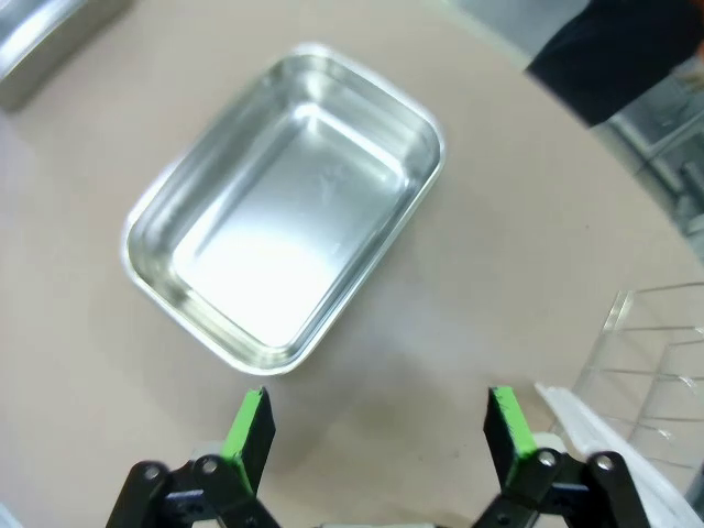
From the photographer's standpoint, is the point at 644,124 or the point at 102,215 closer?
the point at 102,215

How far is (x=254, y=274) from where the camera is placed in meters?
0.253

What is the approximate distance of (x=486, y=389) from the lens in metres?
0.238

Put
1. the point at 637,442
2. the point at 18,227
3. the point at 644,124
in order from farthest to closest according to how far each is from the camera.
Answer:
the point at 644,124 > the point at 18,227 > the point at 637,442

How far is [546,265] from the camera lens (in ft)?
0.821

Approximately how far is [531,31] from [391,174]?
4.848ft

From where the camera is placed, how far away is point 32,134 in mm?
279

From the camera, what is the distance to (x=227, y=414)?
9.41 inches

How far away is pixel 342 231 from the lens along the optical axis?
257 millimetres

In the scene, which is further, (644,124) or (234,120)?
(644,124)

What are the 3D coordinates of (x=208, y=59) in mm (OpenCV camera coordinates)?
(-111, -178, 283)

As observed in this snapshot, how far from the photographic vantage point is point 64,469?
0.231 m

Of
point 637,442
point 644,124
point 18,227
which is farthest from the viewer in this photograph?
point 644,124

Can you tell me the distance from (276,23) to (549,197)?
258 millimetres

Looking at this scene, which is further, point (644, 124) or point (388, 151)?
point (644, 124)

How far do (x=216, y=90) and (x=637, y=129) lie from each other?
5.108 feet

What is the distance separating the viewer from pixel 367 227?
25.7cm

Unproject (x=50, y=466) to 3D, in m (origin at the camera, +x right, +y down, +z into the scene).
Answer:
(-0.235, 0.152, 0.231)

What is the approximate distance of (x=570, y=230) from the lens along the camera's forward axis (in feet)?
0.833

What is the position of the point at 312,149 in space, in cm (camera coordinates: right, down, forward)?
(-2.2, -8.8, 26.7)

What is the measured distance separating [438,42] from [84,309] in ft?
1.129

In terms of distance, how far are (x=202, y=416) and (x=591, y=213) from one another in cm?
30.7

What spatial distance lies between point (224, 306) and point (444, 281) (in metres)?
0.142
